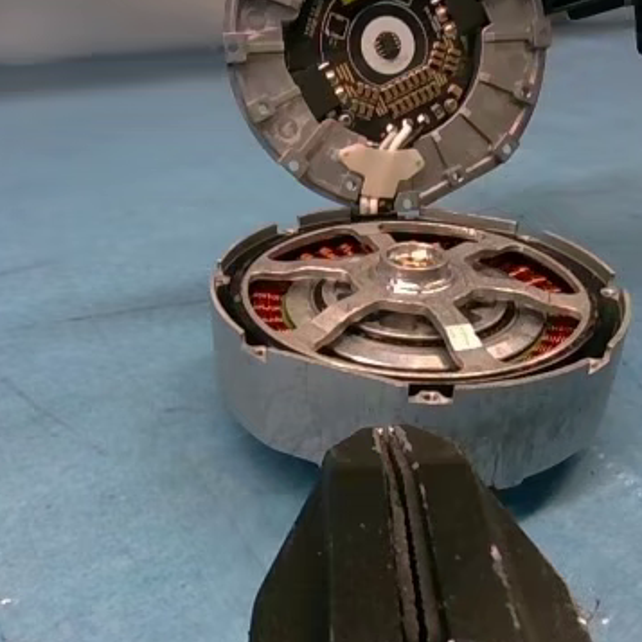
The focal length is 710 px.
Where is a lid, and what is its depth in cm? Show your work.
Location: (387, 40)
Edge pixels: (229, 66), (542, 66)
Apparent size = 542 − 229 = 313 px
Actual size ≈ 8.6 cm
Depth = focal length × actual size / apparent size = 710 × 8.6 / 313 = 19.5 cm
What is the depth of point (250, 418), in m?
0.135
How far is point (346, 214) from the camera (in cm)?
19.2
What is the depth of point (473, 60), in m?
0.195
